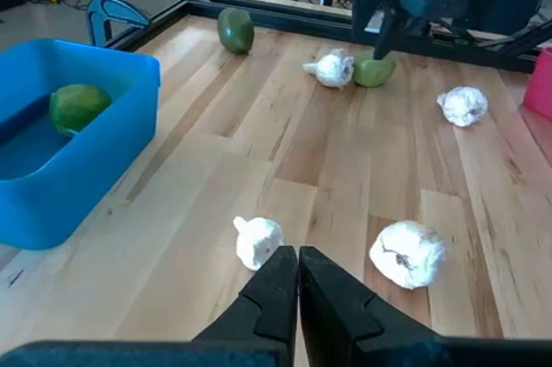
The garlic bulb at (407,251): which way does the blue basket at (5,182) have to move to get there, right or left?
Right.
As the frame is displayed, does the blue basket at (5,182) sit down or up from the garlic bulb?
Up.
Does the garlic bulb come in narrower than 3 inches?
Yes.
